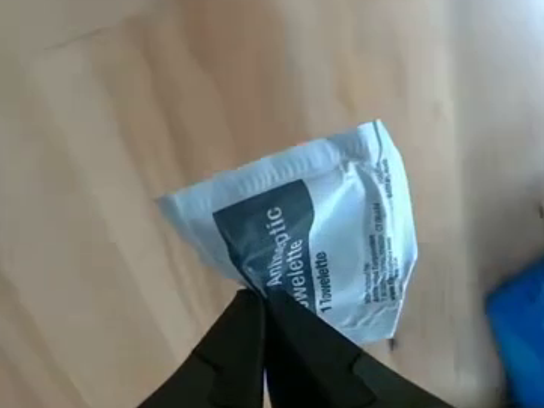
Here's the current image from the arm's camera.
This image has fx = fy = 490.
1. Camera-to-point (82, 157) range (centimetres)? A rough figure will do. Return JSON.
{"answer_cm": 15}
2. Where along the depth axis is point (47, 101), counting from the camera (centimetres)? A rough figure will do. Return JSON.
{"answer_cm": 14}
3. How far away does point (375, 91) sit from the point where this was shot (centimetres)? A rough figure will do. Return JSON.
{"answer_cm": 18}
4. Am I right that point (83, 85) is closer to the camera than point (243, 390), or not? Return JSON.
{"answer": false}
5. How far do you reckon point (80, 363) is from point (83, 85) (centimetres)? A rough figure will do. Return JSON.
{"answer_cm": 10}
